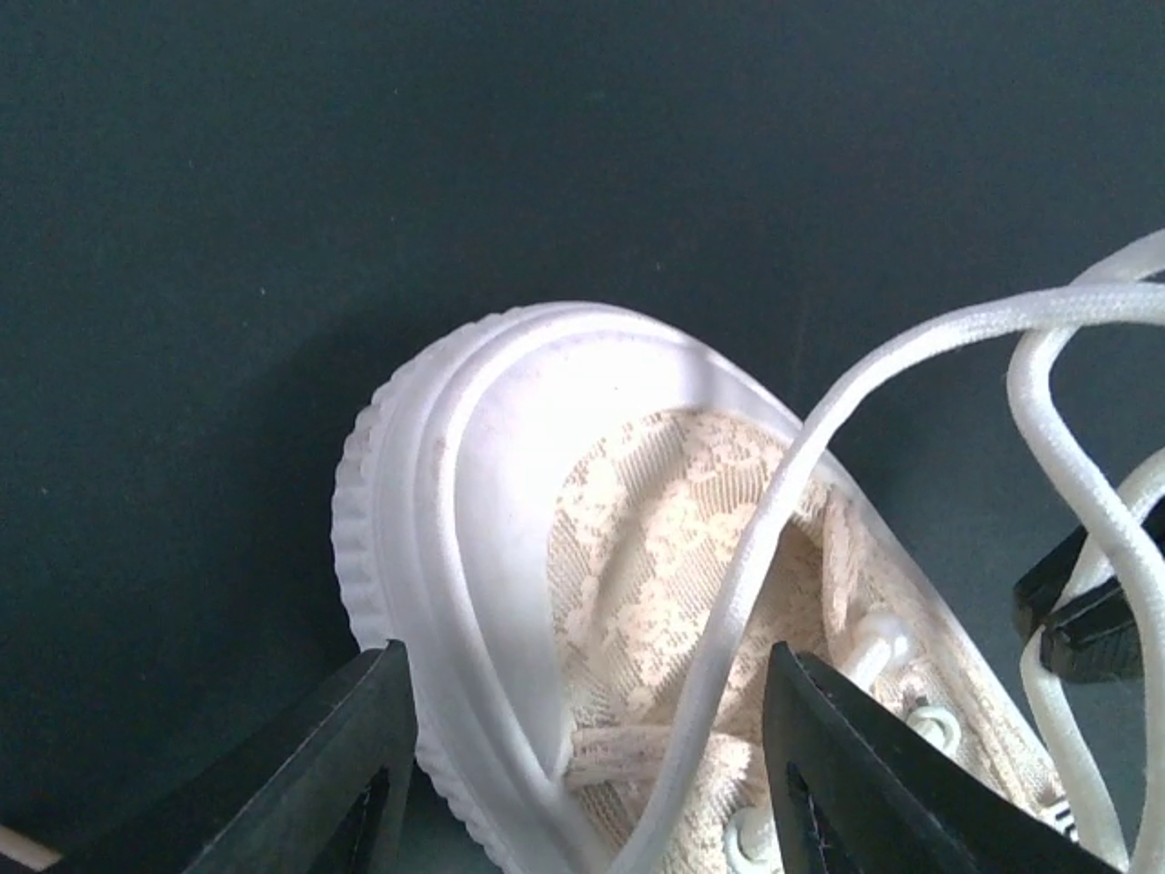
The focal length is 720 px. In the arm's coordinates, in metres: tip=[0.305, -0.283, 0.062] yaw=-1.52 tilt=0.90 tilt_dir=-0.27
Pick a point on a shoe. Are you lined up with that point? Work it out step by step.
Shoe: pixel (559, 508)
Spot straight below the gripper: (575, 691)
Error right in the image ≈ -0.005 m
Error up in the image ≈ 0.025 m
Image right, in the arm's axes = (cos(yaw), sin(yaw)) = (cos(-1.52), sin(-1.52)) = (0.051, -0.999)
Image up, in the arm's axes = (-sin(yaw), cos(yaw)) = (0.999, 0.051)
Move = error right · image right + error up · image up = -0.005 · (0.051, -0.999) + 0.025 · (0.999, 0.051) = (0.025, 0.006) m
Goal = tip + move = (0.305, -0.283) + (0.025, 0.006) = (0.330, -0.277) m
Length of the move = √(0.025² + 0.006²) = 0.026 m
Lined up (within 0.02 m)? 0.026 ≥ 0.02, so no
